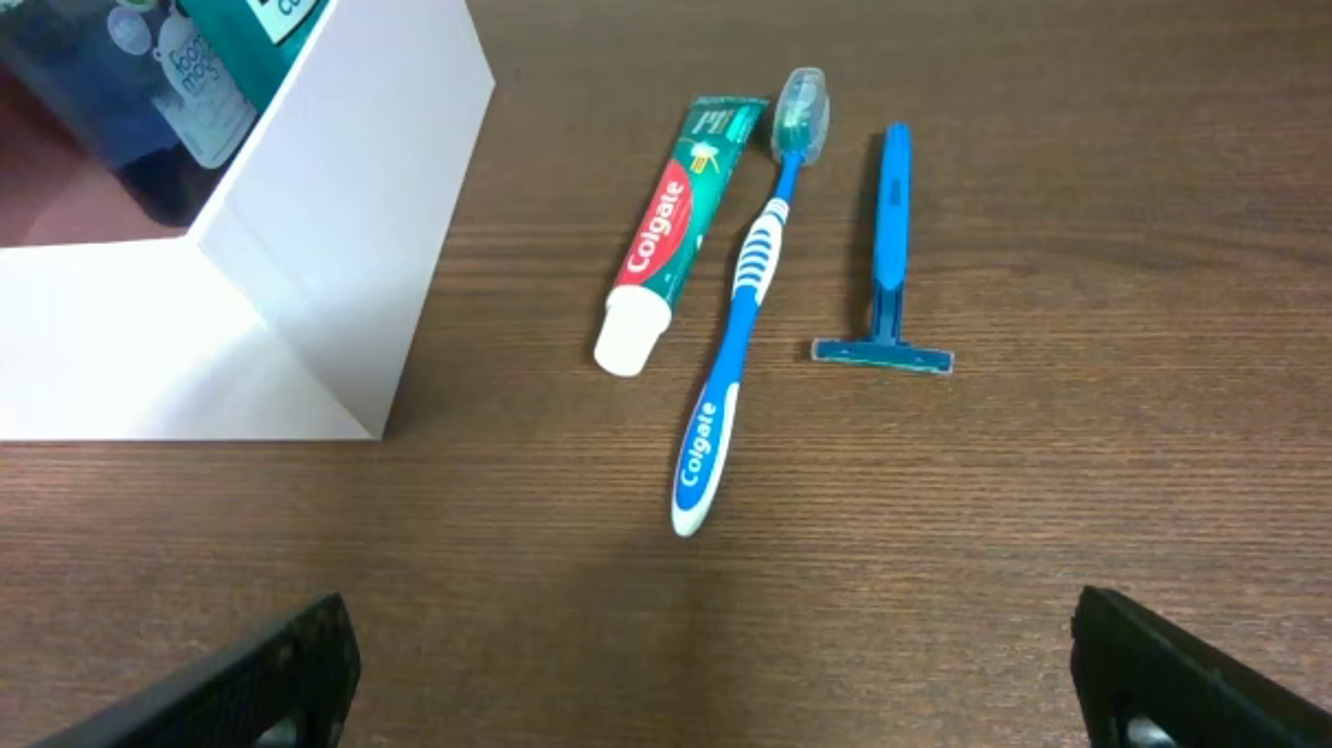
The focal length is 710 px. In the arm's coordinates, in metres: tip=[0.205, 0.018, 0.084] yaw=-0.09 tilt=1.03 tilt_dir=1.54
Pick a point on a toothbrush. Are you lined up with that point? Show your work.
Toothbrush: at (802, 108)
Going straight down, the gripper lands at: (731, 734)
Offset right in the image ≈ 0.031 m
Offset up in the image ≈ 0.212 m
Image right, in the arm's axes = (cos(yaw), sin(yaw)) = (cos(-0.09), sin(-0.09)) = (0.996, -0.090)
Image up, in the arm's axes = (-sin(yaw), cos(yaw)) = (0.090, 0.996)
Move = offset right × image right + offset up × image up = 0.031 × (0.996, -0.090) + 0.212 × (0.090, 0.996) = (0.050, 0.208) m
Goal = tip + move = (0.205, 0.018) + (0.050, 0.208) = (0.255, 0.226) m
Length of the move = √(0.050² + 0.208²) = 0.214 m
Lined up (within 0.02 m)? 0.214 ≥ 0.02, so no
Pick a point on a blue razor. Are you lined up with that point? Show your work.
Blue razor: at (881, 352)
Going straight down, the gripper lands at: (731, 734)
Offset right in the image ≈ 0.049 m
Offset up in the image ≈ 0.107 m
Image right, in the arm's axes = (cos(yaw), sin(yaw)) = (cos(-0.09), sin(-0.09)) = (0.996, -0.090)
Image up, in the arm's axes = (-sin(yaw), cos(yaw)) = (0.090, 0.996)
Move = offset right × image right + offset up × image up = 0.049 × (0.996, -0.090) + 0.107 × (0.090, 0.996) = (0.058, 0.102) m
Goal = tip + move = (0.205, 0.018) + (0.058, 0.102) = (0.263, 0.120) m
Length of the move = √(0.058² + 0.102²) = 0.117 m
Lined up (within 0.02 m)? 0.117 ≥ 0.02, so no
